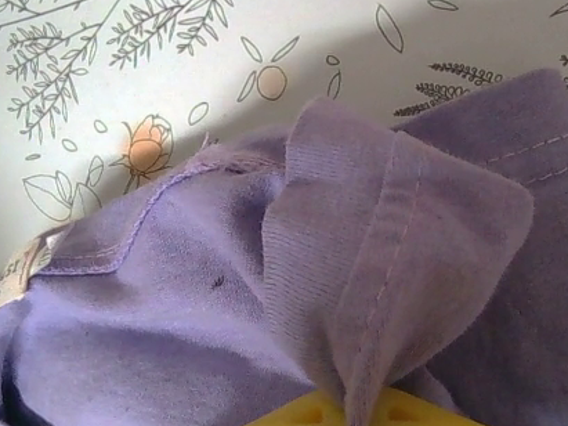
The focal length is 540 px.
In this image, the depth of the spot at pixel [243, 82] is roughly 150 millimetres.
From the spot at pixel [243, 82] to the spot at pixel [336, 40] it is 29 millimetres.
In the real scene, the spot at pixel [436, 134] and the spot at pixel [366, 51] are separated by 29 millimetres, point to point.
Between the spot at pixel [366, 51] and the spot at pixel [552, 327], the greater distance from the camera belongs to the spot at pixel [366, 51].
Depth comparison of the spot at pixel [336, 40] and the spot at pixel [355, 295]: the farther is the spot at pixel [336, 40].
The camera's distance to the spot at pixel [436, 134] comes out to 117 millimetres.
Measured from the camera, the spot at pixel [442, 49] is 121 millimetres away.
